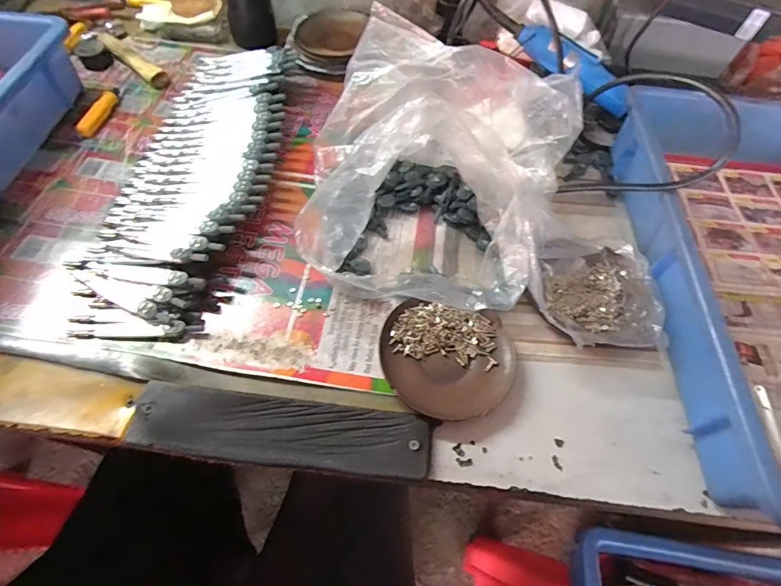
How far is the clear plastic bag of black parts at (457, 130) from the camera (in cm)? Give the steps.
Edges: (476, 44), (385, 300)
Actual span across the line of sight: about 27.1 cm
Span in pixels = sqrt((476 - 385)^2 + (300 - 44)^2) = 272 px
Focal length: about 420 px
Depth = focal length * actual span / span in pixels = 420 * 27.1 / 272 = 41.8 cm
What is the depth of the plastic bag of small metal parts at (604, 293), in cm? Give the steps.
Edges: (527, 289), (655, 289)
Actual span across the line of sight: about 11.9 cm
Span in pixels = 655 - 527 = 128 px
Depth = focal length * actual span / span in pixels = 420 * 11.9 / 128 = 39.0 cm
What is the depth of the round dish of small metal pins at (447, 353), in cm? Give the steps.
Edges: (379, 360), (516, 360)
Actual span across the line of sight: about 11.7 cm
Span in pixels = 516 - 379 = 137 px
Depth = focal length * actual span / span in pixels = 420 * 11.7 / 137 = 35.9 cm
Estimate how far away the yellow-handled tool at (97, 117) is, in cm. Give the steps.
Edges: (116, 93), (79, 136)
Actual span across the line of sight: about 6.7 cm
Span in pixels = sqrt((116 - 79)^2 + (136 - 93)^2) = 57 px
Depth = focal length * actual span / span in pixels = 420 * 6.7 / 57 = 49.4 cm
